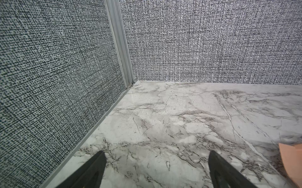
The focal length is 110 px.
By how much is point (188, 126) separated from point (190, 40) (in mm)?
331

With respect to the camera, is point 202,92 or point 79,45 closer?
point 79,45

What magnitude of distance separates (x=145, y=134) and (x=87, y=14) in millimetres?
379

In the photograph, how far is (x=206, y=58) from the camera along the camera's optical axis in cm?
44.4

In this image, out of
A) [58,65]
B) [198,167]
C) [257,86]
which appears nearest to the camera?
[198,167]

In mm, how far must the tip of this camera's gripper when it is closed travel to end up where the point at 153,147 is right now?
141

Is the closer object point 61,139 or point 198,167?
point 198,167

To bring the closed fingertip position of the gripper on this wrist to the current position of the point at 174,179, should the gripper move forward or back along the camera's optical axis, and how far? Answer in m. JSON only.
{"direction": "forward", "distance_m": 0.082}

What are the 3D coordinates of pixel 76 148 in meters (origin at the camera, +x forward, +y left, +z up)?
(0.240, 0.179, -0.112)

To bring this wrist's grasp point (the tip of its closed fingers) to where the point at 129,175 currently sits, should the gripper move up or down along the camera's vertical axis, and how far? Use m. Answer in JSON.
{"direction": "down", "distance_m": 0.082}

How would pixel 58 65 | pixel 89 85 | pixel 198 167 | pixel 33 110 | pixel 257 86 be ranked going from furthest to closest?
pixel 257 86 > pixel 89 85 > pixel 58 65 > pixel 33 110 > pixel 198 167

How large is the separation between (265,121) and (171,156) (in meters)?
0.248

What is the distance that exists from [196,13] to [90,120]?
51.4cm

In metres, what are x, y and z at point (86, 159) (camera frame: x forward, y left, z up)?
(0.217, 0.140, -0.122)

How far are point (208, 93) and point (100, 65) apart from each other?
15.82 inches

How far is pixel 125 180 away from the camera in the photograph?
0.596ft

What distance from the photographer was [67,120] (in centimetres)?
28.8

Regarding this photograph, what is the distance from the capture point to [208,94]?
1.192ft

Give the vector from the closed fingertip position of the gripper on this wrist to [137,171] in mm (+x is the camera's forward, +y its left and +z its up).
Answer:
(96, 30, -78)

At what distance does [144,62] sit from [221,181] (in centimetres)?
49.6

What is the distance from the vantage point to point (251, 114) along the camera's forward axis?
0.916 feet

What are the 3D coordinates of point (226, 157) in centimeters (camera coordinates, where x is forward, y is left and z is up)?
(19.9, -13.7, -10.8)

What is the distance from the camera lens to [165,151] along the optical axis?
0.217 m

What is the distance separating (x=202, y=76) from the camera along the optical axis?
1.567 ft

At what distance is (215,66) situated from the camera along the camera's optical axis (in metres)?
0.448

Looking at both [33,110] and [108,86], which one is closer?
[33,110]

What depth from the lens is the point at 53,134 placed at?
256 millimetres
